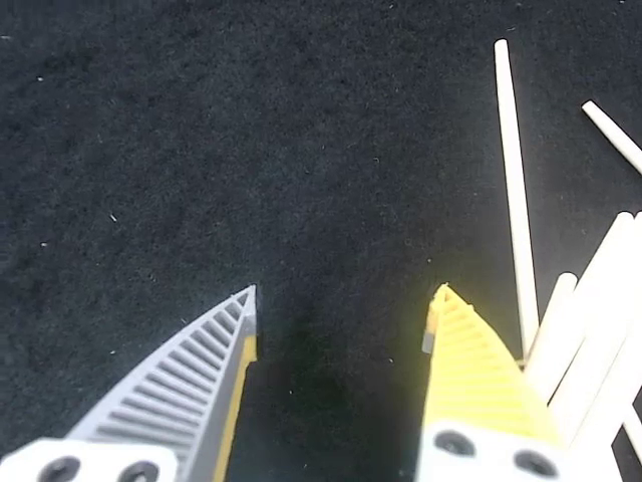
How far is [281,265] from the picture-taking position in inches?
6.08

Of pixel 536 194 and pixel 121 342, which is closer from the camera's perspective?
pixel 121 342

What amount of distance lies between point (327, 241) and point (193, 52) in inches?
3.34

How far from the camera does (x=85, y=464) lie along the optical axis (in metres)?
0.07

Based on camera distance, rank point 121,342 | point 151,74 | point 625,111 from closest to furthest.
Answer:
point 121,342 → point 151,74 → point 625,111

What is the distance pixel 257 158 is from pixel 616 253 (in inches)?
5.44

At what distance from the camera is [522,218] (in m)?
0.17

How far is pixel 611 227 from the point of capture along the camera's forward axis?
0.573 ft

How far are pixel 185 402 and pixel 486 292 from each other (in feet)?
0.37

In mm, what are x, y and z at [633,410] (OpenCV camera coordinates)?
(114, 62, 160)

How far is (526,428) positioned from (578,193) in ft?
0.41

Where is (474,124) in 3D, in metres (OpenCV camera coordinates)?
(0.064, -0.043, 0.176)

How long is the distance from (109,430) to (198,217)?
83 mm

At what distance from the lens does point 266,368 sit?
0.483 feet

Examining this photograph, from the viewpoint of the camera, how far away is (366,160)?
0.17 m

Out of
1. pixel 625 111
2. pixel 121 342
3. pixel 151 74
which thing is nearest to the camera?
pixel 121 342

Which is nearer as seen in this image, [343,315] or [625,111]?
[343,315]

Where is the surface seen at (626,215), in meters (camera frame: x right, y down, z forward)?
(0.122, -0.007, 0.176)

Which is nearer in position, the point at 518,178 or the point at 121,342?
the point at 121,342

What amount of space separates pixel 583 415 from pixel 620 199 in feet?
0.27

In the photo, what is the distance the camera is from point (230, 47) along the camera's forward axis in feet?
0.56

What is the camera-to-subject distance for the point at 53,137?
155 millimetres

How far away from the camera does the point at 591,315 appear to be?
0.16 m
